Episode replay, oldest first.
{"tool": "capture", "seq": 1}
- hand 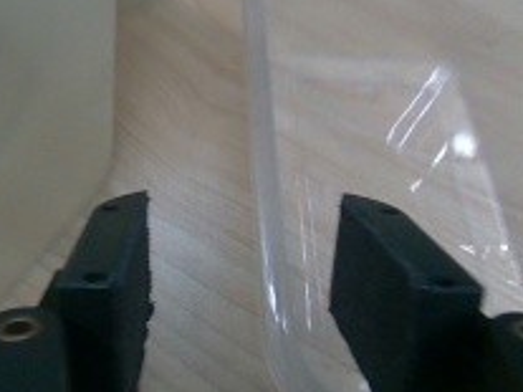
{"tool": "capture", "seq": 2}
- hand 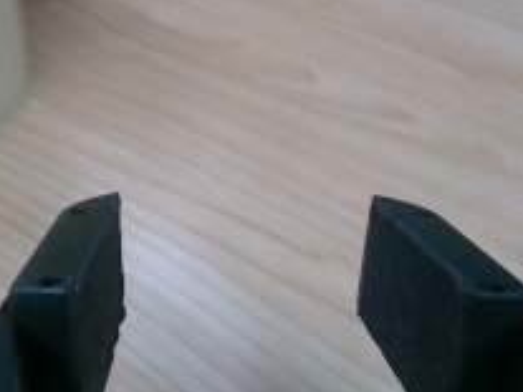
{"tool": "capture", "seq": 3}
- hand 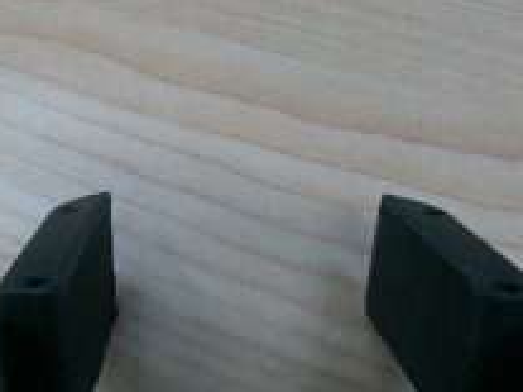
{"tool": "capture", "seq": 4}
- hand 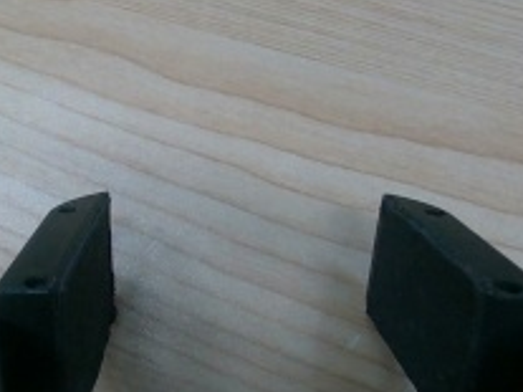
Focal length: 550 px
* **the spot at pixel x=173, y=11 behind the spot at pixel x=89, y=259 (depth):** 74 mm
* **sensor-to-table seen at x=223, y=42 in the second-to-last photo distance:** 149 mm
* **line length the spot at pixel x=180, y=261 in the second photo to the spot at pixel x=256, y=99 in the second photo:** 95 mm
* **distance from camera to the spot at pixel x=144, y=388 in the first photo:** 154 mm
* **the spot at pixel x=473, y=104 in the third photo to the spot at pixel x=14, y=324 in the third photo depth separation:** 82 mm
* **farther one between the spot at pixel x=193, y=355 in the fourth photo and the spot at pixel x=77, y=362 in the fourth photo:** the spot at pixel x=193, y=355 in the fourth photo
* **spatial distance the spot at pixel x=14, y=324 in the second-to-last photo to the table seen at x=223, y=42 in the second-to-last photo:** 105 mm
